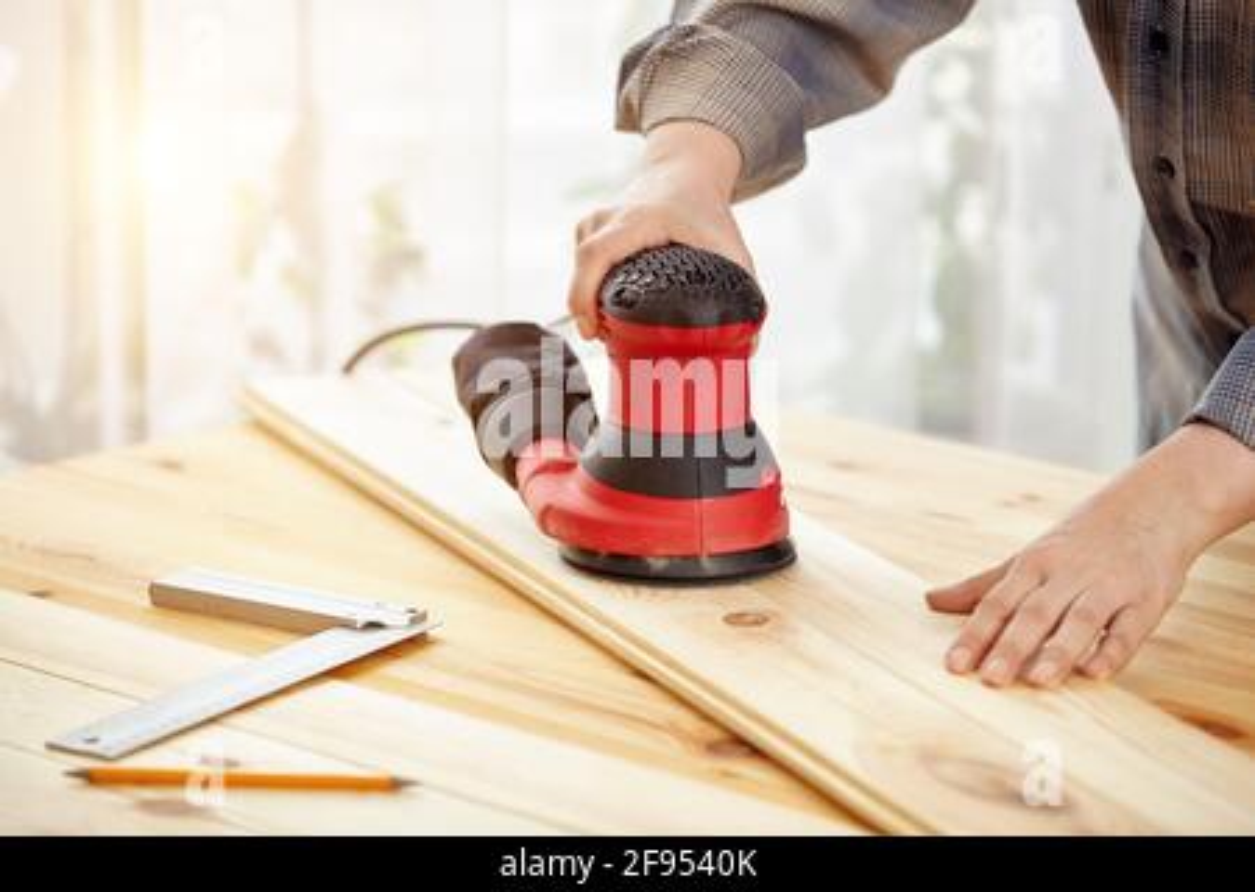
Operator: Depth of the orbital sander at [648, 433] from the viewer? A rough figure will do. Reply in plain English.
Robot: Along the camera's viewing axis, the orbital sander at [648, 433] is 159 cm out.
Operator: Is it the power tool cord at [419, 330] or the pencil at [238, 779] that's farther from the camera? Reply in plain English.
Robot: As for the power tool cord at [419, 330] and the pencil at [238, 779], the farther away is the power tool cord.
Operator: real length of the pencil at [238, 779]? A rough figure will do. Reply in plain English.
Robot: Judging from the image, the pencil at [238, 779] is about 16 cm long.
Operator: How far off is the metal ruler at [260, 673] from whoever took this picture? A rough figure will do. Reply in plain English.
Robot: The metal ruler at [260, 673] appears at a camera distance of 145 cm.
